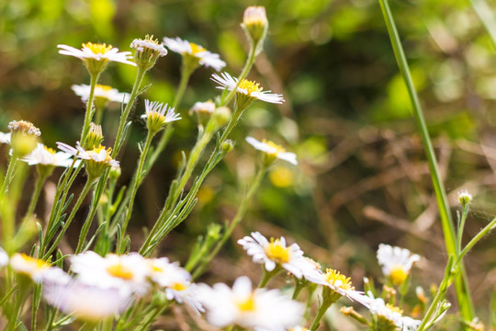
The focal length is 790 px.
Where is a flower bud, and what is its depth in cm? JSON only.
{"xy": [255, 25], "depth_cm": 21.8}
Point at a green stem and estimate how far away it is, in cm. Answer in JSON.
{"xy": [137, 180], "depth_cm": 22.4}
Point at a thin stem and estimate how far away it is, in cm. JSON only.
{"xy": [231, 224], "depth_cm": 27.3}
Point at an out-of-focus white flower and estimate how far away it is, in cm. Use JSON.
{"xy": [86, 300], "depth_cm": 16.7}
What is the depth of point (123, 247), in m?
0.225
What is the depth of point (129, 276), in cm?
17.6
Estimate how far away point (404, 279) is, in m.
0.264
